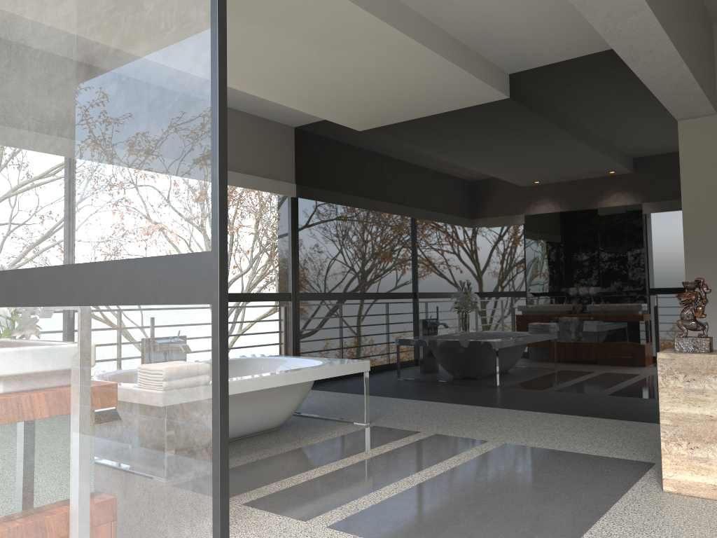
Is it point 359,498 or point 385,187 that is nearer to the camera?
point 359,498

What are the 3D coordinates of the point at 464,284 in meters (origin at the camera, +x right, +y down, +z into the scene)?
(0.99, 0.21, 5.80)

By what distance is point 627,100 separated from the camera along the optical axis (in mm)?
4989

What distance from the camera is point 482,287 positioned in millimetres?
5692

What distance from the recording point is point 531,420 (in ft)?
16.3

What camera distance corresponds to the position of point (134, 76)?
12.3 feet

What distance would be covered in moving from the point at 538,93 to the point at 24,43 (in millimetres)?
3994

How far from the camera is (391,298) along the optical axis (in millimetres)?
6297

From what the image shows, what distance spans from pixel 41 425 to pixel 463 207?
4161mm

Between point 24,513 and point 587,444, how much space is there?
332 cm

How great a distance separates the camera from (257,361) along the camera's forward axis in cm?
540

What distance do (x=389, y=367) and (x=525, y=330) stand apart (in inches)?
59.0

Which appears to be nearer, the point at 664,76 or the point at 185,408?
the point at 185,408

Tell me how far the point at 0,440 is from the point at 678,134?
480 centimetres

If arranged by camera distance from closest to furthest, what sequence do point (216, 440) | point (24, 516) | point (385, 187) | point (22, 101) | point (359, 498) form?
point (216, 440)
point (24, 516)
point (359, 498)
point (22, 101)
point (385, 187)

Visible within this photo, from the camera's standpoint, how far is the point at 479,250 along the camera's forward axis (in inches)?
225

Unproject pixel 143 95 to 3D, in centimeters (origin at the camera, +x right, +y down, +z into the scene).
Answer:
(-127, -99, 367)

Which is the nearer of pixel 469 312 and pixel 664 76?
pixel 664 76

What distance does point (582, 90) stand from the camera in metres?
5.21

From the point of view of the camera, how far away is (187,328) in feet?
8.20

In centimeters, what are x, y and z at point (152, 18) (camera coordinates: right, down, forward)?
(-127, -151, 383)

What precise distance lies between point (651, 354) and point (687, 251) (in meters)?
0.83

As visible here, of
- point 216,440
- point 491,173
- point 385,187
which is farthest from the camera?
point 385,187
